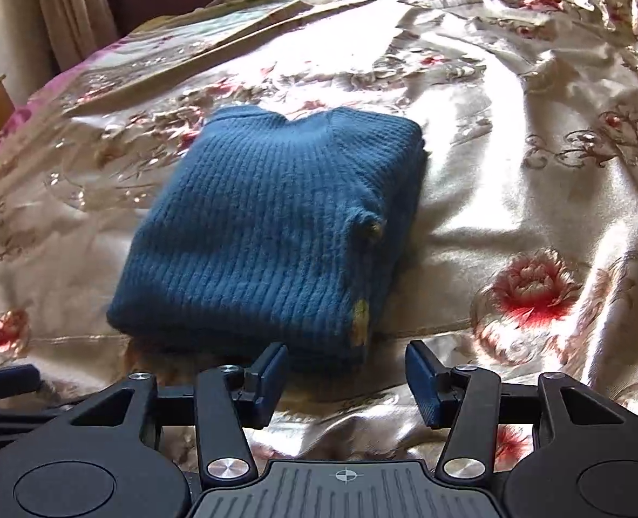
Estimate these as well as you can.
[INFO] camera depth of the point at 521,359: 17.4 centimetres
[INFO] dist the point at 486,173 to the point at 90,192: 40.6 centimetres
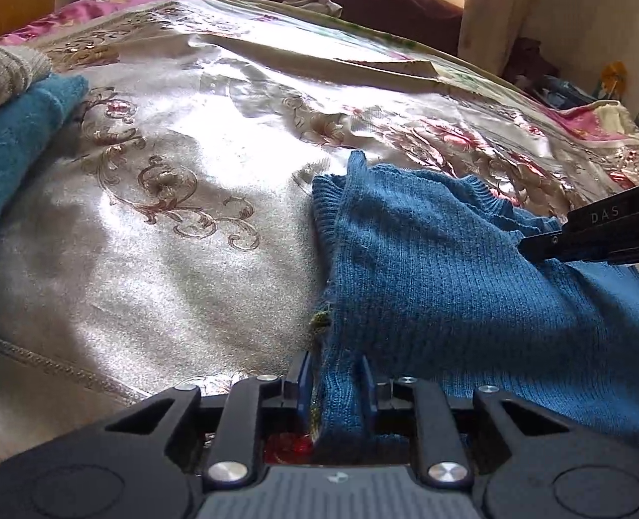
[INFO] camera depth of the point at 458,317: 17.2 centimetres
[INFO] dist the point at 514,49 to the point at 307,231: 207.7 centimetres
